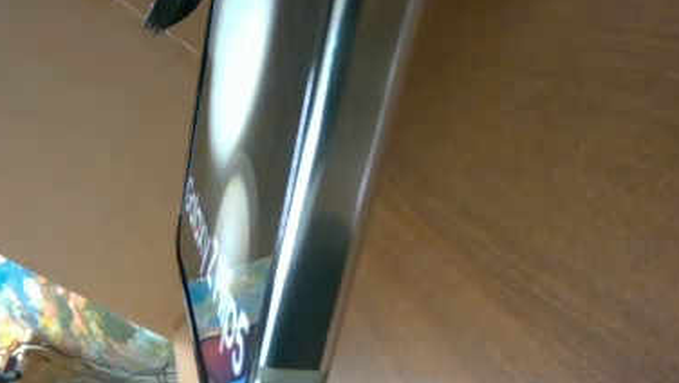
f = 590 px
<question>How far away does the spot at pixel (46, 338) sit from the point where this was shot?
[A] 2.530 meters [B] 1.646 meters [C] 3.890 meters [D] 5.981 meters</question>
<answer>A</answer>
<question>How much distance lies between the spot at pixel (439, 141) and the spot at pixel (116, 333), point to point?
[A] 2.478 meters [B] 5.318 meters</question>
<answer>A</answer>
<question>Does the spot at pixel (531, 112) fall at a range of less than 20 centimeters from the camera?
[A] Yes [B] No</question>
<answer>B</answer>
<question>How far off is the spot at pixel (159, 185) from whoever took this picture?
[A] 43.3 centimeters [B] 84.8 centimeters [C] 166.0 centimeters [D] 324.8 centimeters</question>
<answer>B</answer>
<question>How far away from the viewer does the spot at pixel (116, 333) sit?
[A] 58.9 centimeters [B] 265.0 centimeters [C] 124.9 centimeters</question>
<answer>B</answer>
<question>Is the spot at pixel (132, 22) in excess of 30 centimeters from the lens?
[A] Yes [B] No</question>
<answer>A</answer>
